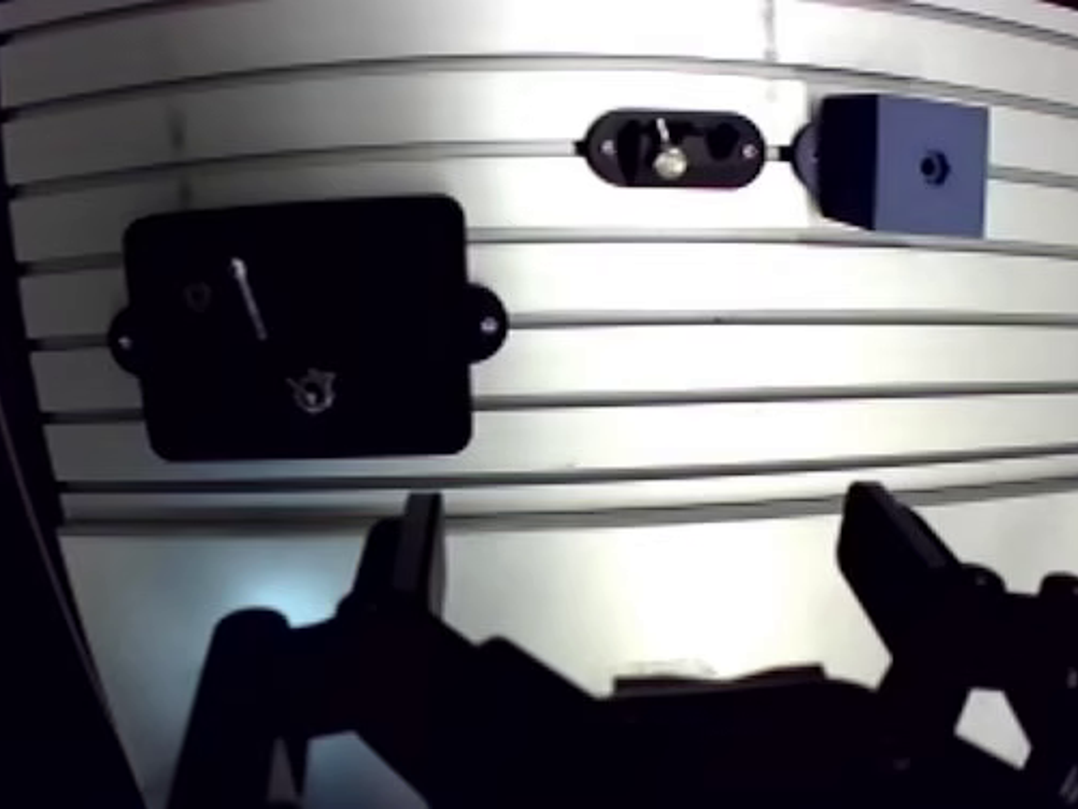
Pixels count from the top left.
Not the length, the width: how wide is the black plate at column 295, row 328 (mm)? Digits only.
152

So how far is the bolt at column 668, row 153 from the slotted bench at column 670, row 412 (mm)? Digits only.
158

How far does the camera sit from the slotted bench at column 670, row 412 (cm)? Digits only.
50.2

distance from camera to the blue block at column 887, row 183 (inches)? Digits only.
15.4

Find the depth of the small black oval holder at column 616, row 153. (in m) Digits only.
0.437

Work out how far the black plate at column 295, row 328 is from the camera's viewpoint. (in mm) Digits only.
467

